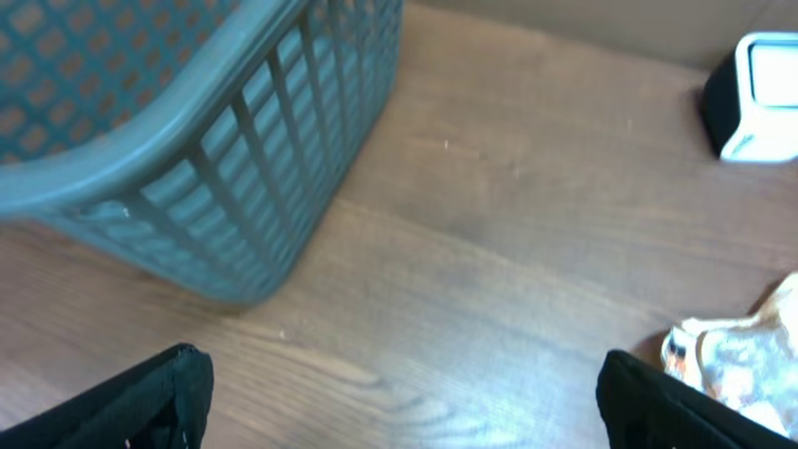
Depth estimate for the grey basket at pixel (x=190, y=186), please. Measure in millimeters. No need to be exact.
Answer: 216 mm
Quick one: is the grey basket at pixel (x=190, y=186) leftward of the tool tip?
Answer: yes
